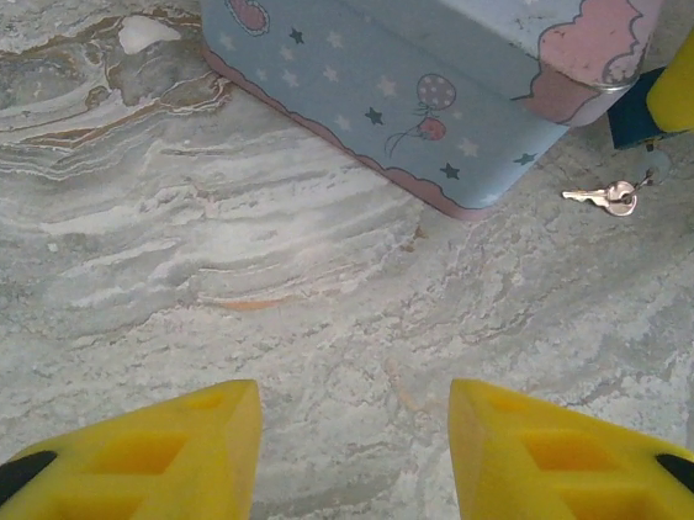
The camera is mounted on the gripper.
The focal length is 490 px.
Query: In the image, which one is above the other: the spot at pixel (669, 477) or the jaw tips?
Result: the jaw tips
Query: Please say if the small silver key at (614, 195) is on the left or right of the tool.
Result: right
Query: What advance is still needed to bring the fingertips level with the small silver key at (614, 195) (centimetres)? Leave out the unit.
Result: 11.5
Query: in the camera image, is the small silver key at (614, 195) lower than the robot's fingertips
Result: no
